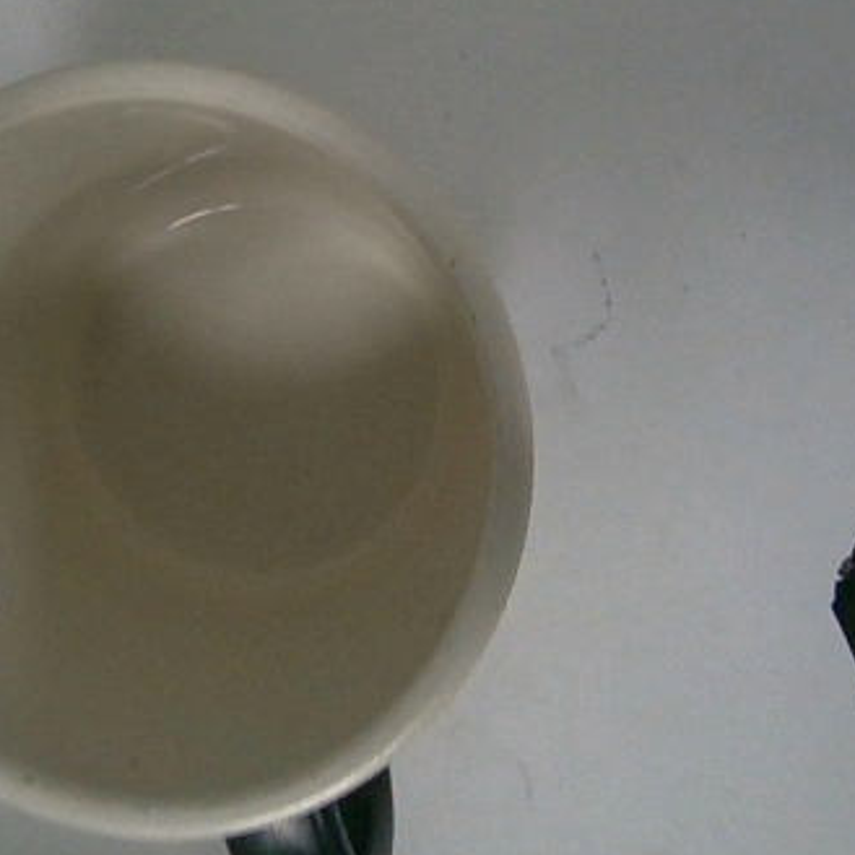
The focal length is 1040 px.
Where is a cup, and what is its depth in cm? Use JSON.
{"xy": [146, 339], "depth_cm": 21.3}
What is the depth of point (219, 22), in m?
0.211
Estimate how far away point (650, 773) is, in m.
0.204
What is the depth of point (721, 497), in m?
0.201
